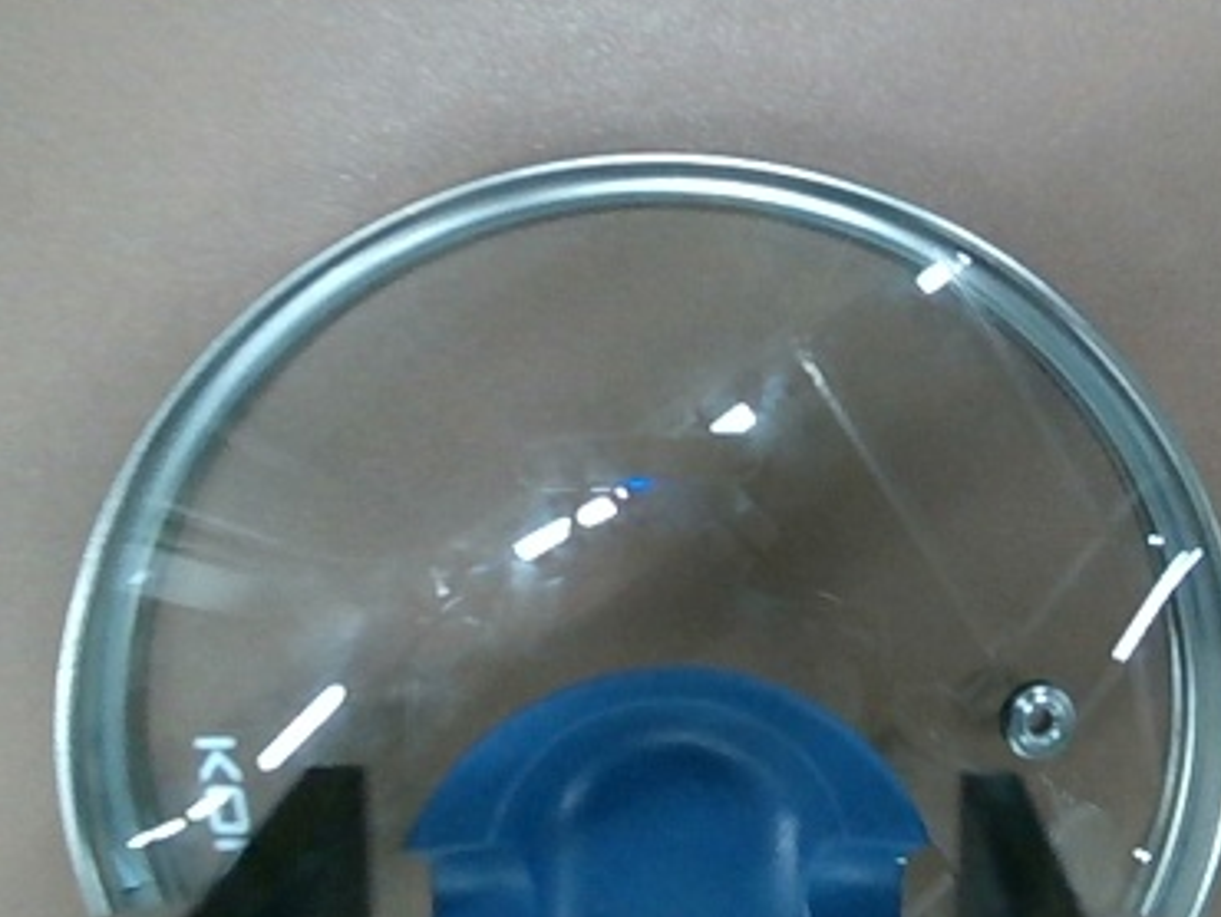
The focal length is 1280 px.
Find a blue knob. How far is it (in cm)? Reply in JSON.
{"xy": [651, 898], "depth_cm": 14.9}
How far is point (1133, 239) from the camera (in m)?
0.189
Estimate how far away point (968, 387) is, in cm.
18.9
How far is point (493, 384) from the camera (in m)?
0.185
